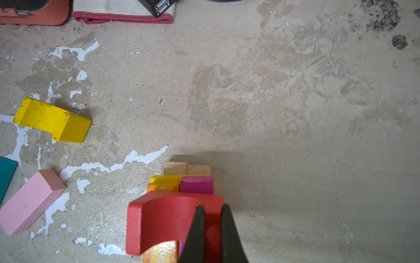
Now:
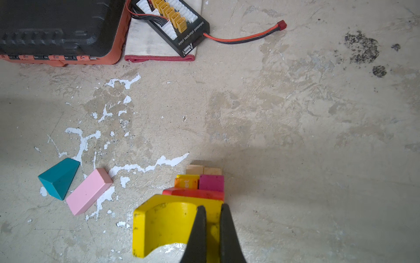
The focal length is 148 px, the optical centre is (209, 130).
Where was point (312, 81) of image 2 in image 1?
[321, 53]
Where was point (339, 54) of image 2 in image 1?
[354, 19]
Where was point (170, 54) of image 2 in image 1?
[138, 12]
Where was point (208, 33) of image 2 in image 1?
out of view
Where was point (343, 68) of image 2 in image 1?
[359, 37]
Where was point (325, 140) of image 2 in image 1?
[336, 127]
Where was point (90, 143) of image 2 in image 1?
[32, 136]
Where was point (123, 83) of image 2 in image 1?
[75, 53]
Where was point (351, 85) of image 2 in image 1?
[367, 58]
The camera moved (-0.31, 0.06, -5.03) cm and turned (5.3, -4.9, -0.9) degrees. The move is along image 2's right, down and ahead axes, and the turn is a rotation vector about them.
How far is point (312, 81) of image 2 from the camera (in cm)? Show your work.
Match in image 1: (321, 53)
Lens distortion: small, but non-square pixels can throw off triangulation
Depth: about 22.8 cm
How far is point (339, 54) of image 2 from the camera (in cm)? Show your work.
Match in image 1: (354, 19)
Lens distortion: small, but non-square pixels can throw off triangulation
Depth: about 23.3 cm
